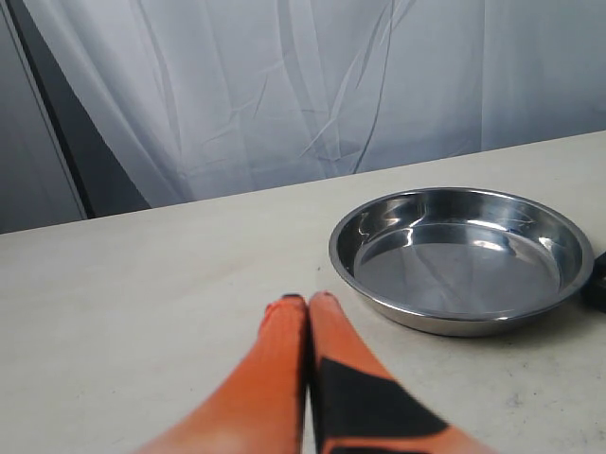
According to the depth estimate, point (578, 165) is 66.4 cm from the camera.
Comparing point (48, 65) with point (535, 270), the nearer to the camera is point (535, 270).
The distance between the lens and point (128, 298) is 50.7 cm.
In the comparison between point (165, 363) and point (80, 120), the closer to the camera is point (165, 363).
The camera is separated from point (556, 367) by 36.1 cm.
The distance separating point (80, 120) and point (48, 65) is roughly 9.4 cm.
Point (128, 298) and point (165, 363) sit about 12.4 cm from each other.
